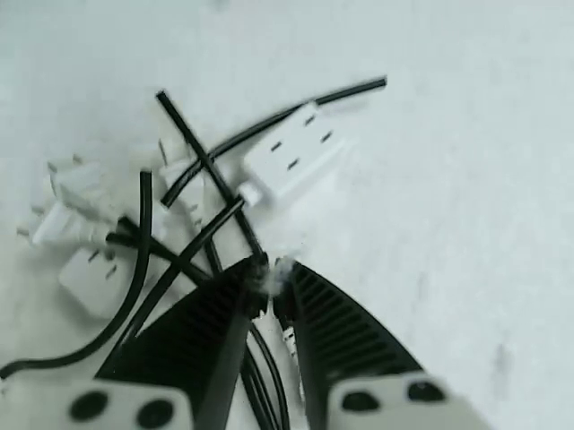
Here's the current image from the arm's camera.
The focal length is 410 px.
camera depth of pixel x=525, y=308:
19 cm.
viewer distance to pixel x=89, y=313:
20 cm.
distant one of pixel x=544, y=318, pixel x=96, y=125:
Pixel x=96, y=125.
